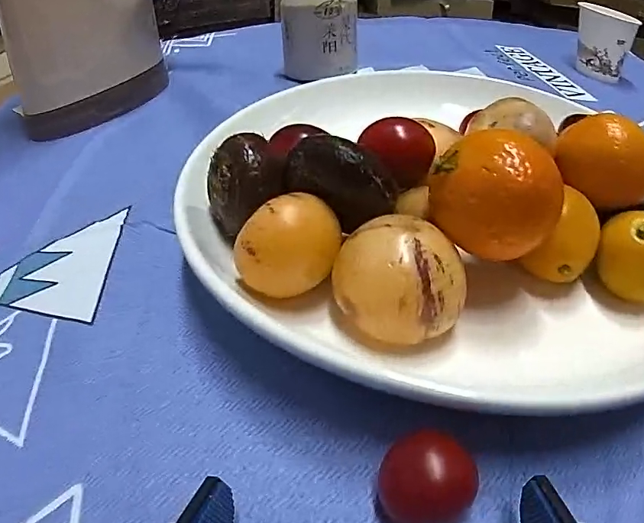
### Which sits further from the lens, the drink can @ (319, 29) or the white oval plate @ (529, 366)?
The drink can.

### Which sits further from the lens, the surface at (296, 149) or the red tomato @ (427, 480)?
The surface at (296, 149).

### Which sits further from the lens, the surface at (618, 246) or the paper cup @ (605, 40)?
The paper cup @ (605, 40).

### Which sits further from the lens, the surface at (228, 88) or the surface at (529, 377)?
The surface at (228, 88).

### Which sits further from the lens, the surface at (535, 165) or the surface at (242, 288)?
The surface at (242, 288).

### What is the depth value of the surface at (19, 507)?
12.4 cm.

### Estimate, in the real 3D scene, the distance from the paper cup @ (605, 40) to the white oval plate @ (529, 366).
44.8 cm.

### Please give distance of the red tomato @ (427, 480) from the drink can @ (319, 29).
36.0 cm.

